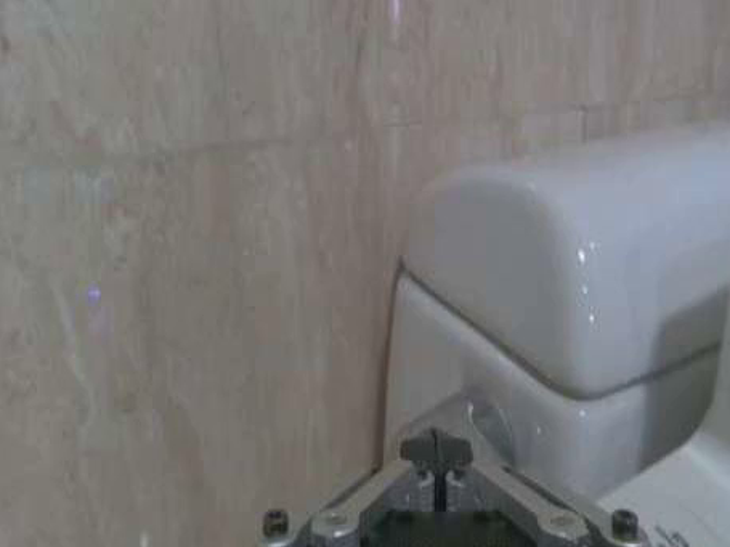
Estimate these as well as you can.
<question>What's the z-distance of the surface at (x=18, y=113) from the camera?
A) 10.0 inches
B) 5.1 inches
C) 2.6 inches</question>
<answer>A</answer>
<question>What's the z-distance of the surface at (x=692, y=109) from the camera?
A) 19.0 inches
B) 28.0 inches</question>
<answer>A</answer>
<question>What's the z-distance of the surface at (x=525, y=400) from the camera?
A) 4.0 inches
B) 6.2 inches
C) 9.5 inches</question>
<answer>C</answer>
